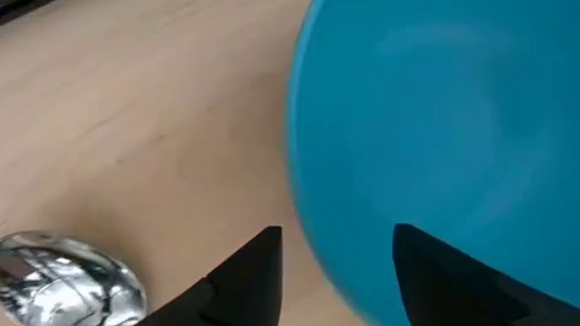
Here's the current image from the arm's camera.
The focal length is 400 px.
Question: What distance lies between the spoon and the tips of the gripper (mm)?
Answer: 92 millimetres

